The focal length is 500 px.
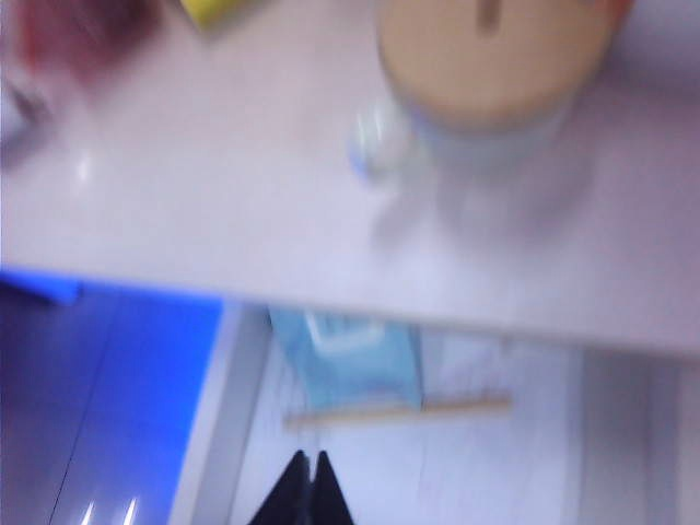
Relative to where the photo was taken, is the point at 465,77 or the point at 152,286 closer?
the point at 465,77

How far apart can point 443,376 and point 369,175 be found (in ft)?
0.747

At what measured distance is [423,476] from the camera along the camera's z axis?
40.7cm

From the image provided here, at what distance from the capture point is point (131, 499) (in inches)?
40.72

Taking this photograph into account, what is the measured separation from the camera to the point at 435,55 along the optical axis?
222 mm

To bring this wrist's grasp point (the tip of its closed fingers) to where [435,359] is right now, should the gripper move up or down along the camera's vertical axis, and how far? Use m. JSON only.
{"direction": "down", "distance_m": 0.047}

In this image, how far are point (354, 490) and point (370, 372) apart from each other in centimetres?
9.8

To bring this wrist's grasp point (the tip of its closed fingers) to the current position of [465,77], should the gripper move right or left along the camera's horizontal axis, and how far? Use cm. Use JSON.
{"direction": "right", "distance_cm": 5.6}

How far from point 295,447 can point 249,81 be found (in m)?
0.302

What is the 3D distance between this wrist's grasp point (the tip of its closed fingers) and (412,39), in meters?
0.193

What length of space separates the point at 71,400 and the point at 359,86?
1.133 meters

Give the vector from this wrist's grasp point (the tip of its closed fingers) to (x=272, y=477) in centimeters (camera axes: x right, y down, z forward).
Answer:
(-6.3, 15.0, 33.7)

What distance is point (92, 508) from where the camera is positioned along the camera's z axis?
104.7cm

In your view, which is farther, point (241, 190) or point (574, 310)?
point (241, 190)

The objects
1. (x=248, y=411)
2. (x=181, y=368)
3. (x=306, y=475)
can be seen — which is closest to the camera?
(x=306, y=475)

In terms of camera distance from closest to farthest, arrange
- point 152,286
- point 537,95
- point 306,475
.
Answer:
1. point 306,475
2. point 537,95
3. point 152,286

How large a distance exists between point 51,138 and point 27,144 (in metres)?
0.022

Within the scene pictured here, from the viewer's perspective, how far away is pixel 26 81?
1.327ft

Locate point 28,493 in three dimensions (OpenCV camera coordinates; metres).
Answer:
(-0.721, 0.513, 1.092)

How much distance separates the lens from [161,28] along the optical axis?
0.382 metres

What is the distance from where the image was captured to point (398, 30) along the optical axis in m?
0.230

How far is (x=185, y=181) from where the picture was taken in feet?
1.123

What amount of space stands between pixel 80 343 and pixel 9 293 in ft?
0.923

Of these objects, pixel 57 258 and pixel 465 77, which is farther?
pixel 57 258

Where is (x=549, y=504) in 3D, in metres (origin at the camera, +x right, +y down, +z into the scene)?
(0.148, 0.187, 0.382)

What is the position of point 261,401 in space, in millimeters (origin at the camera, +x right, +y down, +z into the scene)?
(-86, 128, 452)

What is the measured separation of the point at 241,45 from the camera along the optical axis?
36.0 cm
